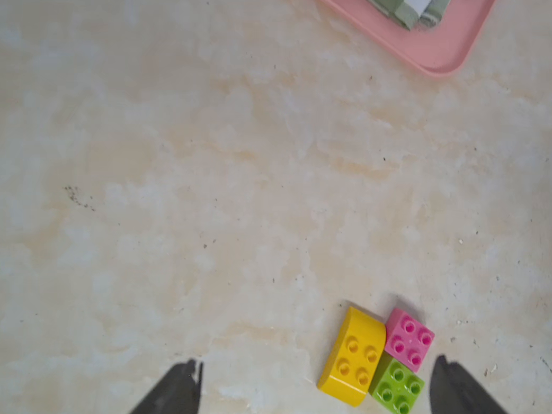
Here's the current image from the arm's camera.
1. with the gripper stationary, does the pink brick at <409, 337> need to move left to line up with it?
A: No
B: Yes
B
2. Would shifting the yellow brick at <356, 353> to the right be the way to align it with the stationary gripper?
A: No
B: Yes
A
